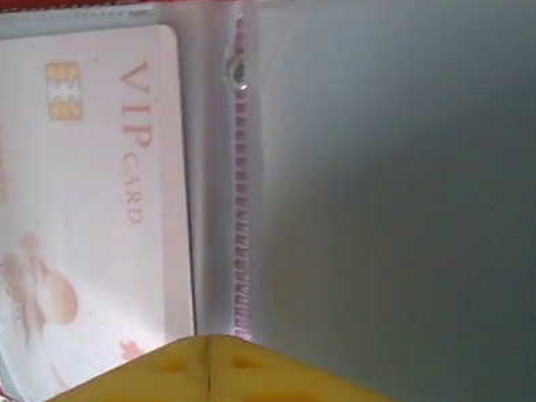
Question: What direction, left or right, puts the gripper in line with the white VIP card?
Answer: left

